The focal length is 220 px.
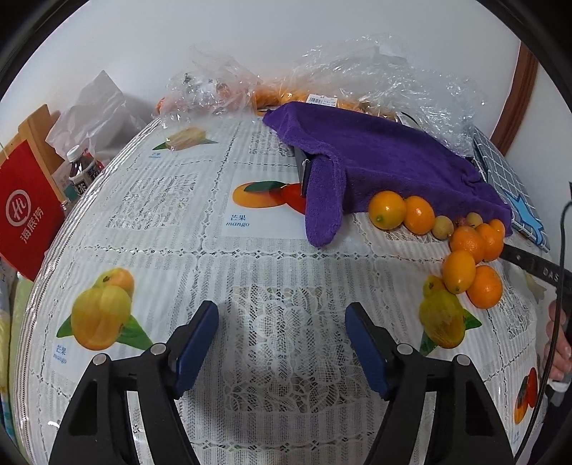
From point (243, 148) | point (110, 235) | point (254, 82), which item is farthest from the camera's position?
point (254, 82)

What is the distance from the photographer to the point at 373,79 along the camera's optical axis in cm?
34.3

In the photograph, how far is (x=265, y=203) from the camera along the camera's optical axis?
0.572ft

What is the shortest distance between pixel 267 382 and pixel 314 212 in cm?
10.9

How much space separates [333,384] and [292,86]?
0.465 metres

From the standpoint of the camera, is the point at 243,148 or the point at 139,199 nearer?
the point at 139,199

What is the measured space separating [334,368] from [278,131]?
27.4 centimetres

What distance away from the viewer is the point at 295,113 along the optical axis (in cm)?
25.2

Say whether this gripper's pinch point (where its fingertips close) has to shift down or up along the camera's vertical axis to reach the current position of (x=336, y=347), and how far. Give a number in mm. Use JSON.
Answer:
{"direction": "down", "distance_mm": 21}

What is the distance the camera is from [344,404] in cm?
8.9

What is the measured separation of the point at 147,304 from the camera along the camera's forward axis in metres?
0.112

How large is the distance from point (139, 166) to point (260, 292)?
21.0 cm

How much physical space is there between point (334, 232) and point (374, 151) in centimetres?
20.3

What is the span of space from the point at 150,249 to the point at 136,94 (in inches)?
20.66

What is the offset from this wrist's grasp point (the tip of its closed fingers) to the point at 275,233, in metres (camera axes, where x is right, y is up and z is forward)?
(-0.005, 0.043, 0.025)

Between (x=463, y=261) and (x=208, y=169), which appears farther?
(x=208, y=169)

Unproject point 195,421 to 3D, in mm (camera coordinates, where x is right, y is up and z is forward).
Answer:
(-44, -88, 76)

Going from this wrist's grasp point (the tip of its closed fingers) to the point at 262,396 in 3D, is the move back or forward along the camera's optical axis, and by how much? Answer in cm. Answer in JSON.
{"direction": "back", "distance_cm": 4.1}

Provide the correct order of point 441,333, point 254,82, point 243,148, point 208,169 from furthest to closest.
point 254,82, point 243,148, point 208,169, point 441,333

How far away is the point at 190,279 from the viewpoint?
12.6 cm

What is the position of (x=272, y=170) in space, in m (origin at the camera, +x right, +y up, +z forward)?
(-0.011, 0.075, 0.212)

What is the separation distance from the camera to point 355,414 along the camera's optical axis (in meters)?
0.085

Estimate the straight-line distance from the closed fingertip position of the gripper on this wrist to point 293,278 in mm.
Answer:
16

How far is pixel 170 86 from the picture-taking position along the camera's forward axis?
0.266 m

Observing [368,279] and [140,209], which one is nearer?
[368,279]

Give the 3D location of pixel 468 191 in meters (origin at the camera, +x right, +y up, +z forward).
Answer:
(0.285, 0.082, 0.243)

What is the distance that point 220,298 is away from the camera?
0.396 ft
